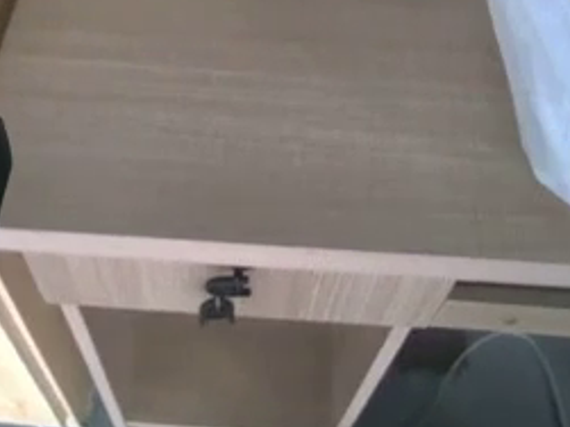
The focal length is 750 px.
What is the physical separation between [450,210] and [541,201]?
2.22 inches

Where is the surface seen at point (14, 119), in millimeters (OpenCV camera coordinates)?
(-168, -58, 445)

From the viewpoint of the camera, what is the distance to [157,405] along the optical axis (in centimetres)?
95.2

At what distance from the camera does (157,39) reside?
490mm

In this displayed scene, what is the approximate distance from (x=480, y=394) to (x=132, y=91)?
2.640 ft

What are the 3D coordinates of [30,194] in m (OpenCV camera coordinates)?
(-0.148, -0.011, 0.422)

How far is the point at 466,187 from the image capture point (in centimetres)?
45.4

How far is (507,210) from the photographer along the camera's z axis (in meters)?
0.448

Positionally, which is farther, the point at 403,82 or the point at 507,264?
the point at 403,82

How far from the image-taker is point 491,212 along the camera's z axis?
0.445 meters

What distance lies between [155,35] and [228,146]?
10.4 cm

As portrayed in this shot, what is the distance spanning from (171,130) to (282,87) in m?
0.079

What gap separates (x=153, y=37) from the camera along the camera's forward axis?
0.491m

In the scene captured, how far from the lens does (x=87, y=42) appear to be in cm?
48.2

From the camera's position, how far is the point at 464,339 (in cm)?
114.4

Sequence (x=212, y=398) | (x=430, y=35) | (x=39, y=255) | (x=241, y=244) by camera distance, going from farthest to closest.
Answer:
(x=212, y=398)
(x=430, y=35)
(x=39, y=255)
(x=241, y=244)

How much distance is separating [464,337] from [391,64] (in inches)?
28.75

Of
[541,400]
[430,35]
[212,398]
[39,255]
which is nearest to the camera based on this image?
[39,255]

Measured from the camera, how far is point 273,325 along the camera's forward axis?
1.019 m

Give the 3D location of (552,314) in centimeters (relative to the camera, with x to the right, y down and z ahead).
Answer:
(18.7, 7.0, 54.8)

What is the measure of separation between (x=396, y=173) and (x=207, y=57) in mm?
145

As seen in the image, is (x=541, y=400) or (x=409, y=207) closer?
(x=409, y=207)

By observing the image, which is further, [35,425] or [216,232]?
[35,425]
